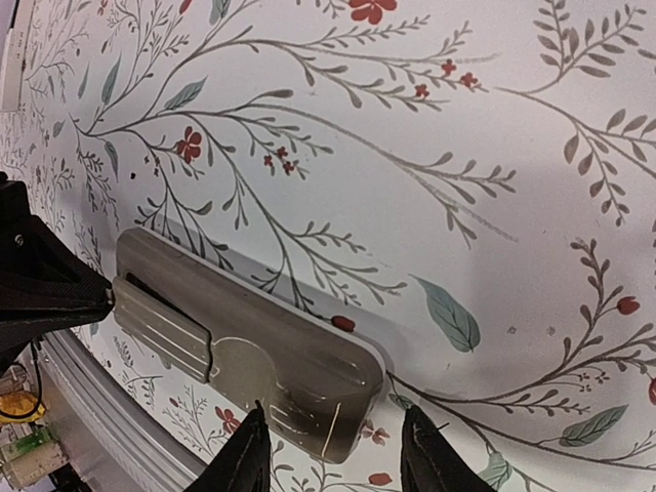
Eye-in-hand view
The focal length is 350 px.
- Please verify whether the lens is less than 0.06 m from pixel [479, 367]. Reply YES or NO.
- NO
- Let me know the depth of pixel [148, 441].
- About 22.4 cm
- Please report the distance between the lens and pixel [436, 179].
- About 8.9 cm
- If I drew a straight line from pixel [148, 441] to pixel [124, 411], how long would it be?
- About 3.2 cm
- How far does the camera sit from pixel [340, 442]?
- About 9.8 cm
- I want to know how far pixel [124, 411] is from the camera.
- About 23.1 cm
